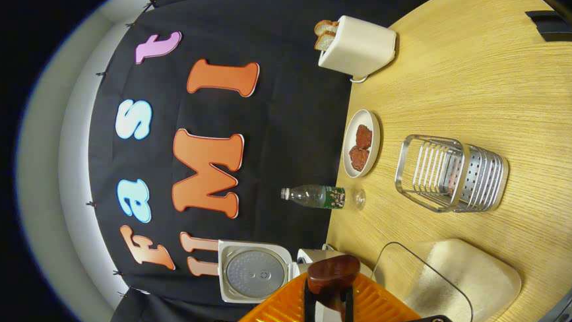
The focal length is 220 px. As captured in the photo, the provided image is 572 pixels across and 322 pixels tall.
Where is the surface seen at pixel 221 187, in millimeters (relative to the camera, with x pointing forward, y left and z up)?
(821, 265, -113)

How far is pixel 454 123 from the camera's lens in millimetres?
247

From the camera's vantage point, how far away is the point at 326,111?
79.4cm

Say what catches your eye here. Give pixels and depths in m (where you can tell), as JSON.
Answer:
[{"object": "wooden spoon", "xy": [332, 273], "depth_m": 0.087}, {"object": "rice cooker", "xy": [251, 270], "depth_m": 0.533}, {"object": "chopstick holder", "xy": [452, 173]}, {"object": "plate", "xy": [360, 142], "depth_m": 0.564}]

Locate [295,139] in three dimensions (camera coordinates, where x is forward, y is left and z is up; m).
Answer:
(0.807, -0.036, 0.093)

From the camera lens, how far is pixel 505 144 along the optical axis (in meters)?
0.149

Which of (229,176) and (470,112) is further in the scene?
(229,176)

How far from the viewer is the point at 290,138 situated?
80.6cm

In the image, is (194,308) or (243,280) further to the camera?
(194,308)

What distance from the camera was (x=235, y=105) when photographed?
30.94 inches

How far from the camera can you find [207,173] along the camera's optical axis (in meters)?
0.812

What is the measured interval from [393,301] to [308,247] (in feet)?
2.899

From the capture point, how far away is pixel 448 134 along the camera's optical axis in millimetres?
260

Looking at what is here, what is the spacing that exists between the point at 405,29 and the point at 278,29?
554 millimetres

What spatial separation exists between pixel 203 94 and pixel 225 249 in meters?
0.649

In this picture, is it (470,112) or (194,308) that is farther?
(194,308)

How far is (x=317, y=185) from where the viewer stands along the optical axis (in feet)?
1.671

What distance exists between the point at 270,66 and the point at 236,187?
1.821 feet
